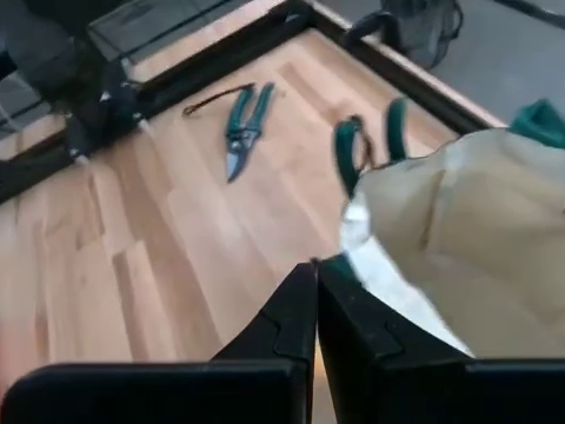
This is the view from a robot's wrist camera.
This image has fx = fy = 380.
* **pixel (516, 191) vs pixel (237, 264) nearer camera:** pixel (516, 191)
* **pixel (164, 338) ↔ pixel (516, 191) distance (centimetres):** 33
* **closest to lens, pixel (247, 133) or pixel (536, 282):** pixel (536, 282)
